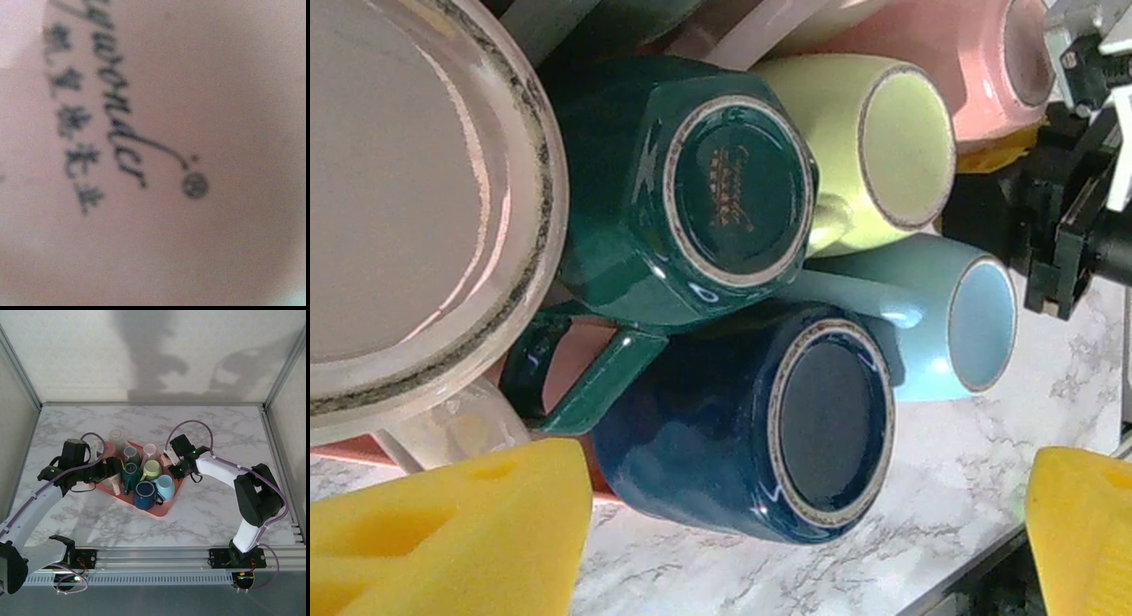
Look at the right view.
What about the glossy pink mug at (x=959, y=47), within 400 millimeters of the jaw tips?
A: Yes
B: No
A: Yes
